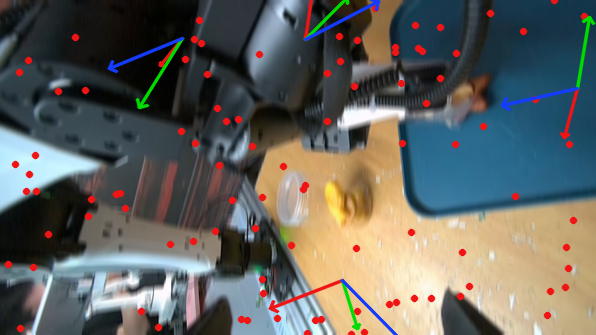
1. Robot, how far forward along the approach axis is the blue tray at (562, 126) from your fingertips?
14.2 cm from the fingertips.
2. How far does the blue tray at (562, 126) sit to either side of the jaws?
For the blue tray at (562, 126): 19.6 cm to the right.
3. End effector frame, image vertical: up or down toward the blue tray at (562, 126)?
Head up to aim at the blue tray at (562, 126).
